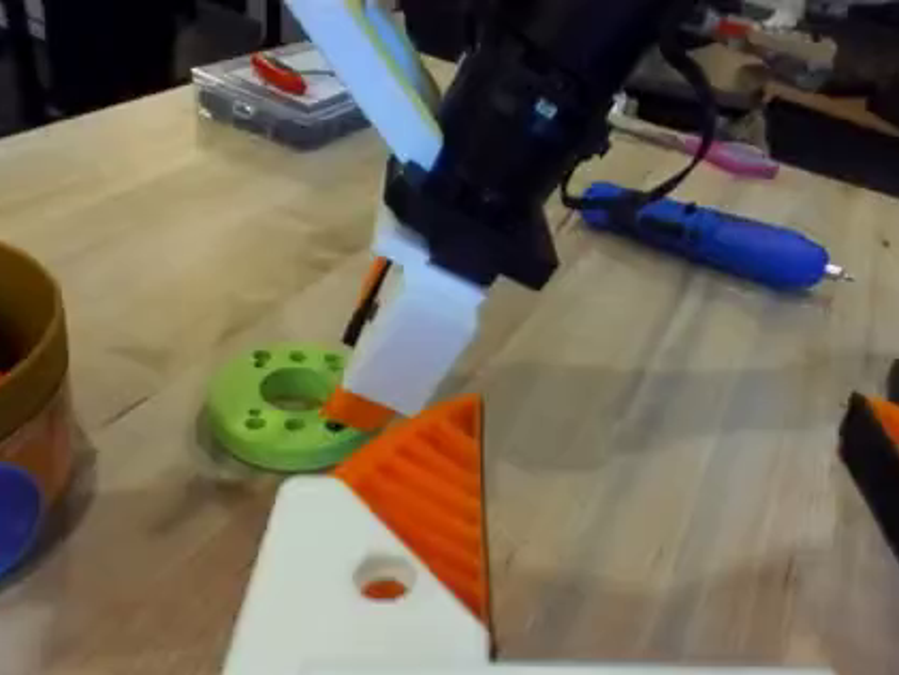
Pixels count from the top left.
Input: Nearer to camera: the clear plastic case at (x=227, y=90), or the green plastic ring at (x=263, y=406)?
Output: The green plastic ring.
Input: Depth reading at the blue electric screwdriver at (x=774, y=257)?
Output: About 617 mm.
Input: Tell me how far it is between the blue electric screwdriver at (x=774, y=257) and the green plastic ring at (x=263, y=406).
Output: About 425 mm.
